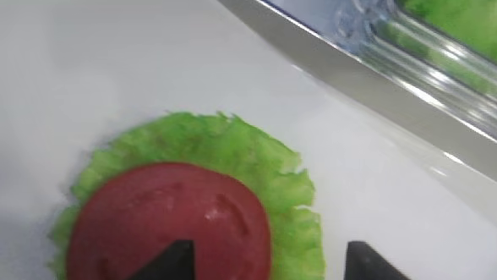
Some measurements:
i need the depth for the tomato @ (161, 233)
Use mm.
171 mm

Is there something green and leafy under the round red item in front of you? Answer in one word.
Yes

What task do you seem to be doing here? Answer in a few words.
Assembling a sandwich or salad

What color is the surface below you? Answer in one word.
White

